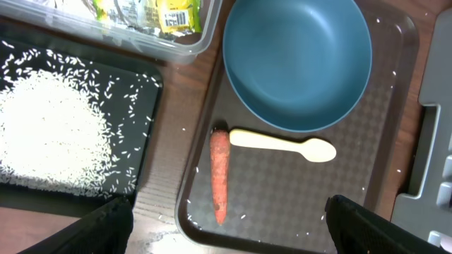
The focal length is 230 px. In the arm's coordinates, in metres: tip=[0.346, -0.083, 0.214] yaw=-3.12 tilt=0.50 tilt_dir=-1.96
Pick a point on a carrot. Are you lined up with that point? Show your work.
Carrot: at (220, 144)
Spot straight below the gripper: (192, 151)
Offset right in the picture: about 0.033 m
Offset up in the picture: about 0.011 m
Picture right, in the arm's axes = (cos(yaw), sin(yaw)) = (cos(-3.12), sin(-3.12)) = (-1.000, -0.022)
Picture up, in the arm's axes = (-sin(yaw), cos(yaw)) = (0.022, -1.000)
Move = offset right * picture right + offset up * picture up = 0.033 * (-1.000, -0.022) + 0.011 * (0.022, -1.000) = (-0.033, -0.012) m
Target = tip + move = (0.346, -0.083) + (-0.033, -0.012) = (0.313, -0.095) m
Length of the move = sqrt((-0.033)^2 + (-0.012)^2) = 0.035 m
Lined up (within 0.02 m)? 0.035 >= 0.02, so no
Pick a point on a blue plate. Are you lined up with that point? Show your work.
Blue plate: at (297, 45)
Spot straight below the gripper: (192, 151)
Offset right in the picture: about 0.149 m
Offset up in the picture: about 0.154 m
Picture right, in the arm's axes = (cos(yaw), sin(yaw)) = (cos(-3.12), sin(-3.12)) = (-1.000, -0.022)
Picture up, in the arm's axes = (-sin(yaw), cos(yaw)) = (0.022, -1.000)
Move = offset right * picture right + offset up * picture up = 0.149 * (-1.000, -0.022) + 0.154 * (0.022, -1.000) = (-0.146, -0.157) m
Target = tip + move = (0.346, -0.083) + (-0.146, -0.157) = (0.200, -0.240) m
Length of the move = sqrt((-0.146)^2 + (-0.157)^2) = 0.214 m
Lined up (within 0.02 m)? 0.214 >= 0.02, so no
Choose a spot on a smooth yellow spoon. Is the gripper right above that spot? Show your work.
Smooth yellow spoon: at (316, 149)
Spot straight below the gripper: (192, 151)
Offset right in the picture: about 0.176 m
Offset up in the picture: about 0.003 m
Picture right, in the arm's axes = (cos(yaw), sin(yaw)) = (cos(-3.12), sin(-3.12)) = (-1.000, -0.022)
Picture up, in the arm's axes = (-sin(yaw), cos(yaw)) = (0.022, -1.000)
Move = offset right * picture right + offset up * picture up = 0.176 * (-1.000, -0.022) + 0.003 * (0.022, -1.000) = (-0.176, -0.007) m
Target = tip + move = (0.346, -0.083) + (-0.176, -0.007) = (0.170, -0.090) m
Length of the move = sqrt((-0.176)^2 + (-0.007)^2) = 0.176 m
Lined up (within 0.02 m)? 0.176 >= 0.02, so no
